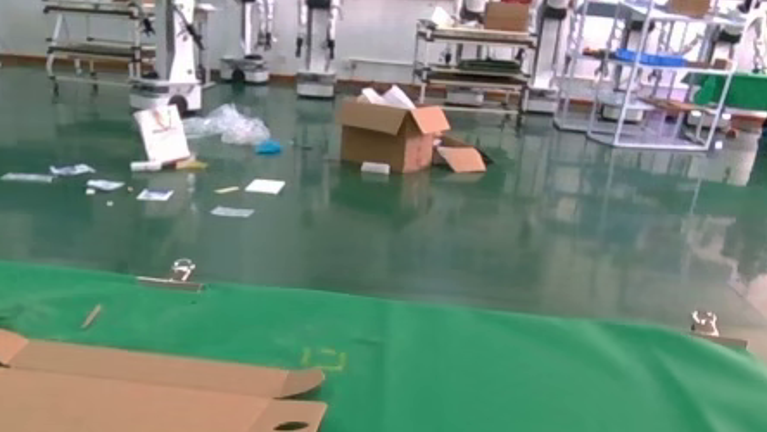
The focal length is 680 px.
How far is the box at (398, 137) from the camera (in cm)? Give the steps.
True size ≈ 56.3 cm
Edge pixels: (342, 132), (432, 141)
Size in the image = √((432 - 342)² + (141 - 132)²) = 90 px
Distance = focal length · true size / size in the image = 680 · 56.3 / 90 = 425.4 cm
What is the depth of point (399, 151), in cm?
413.5
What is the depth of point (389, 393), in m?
0.59
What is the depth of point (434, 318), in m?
0.73
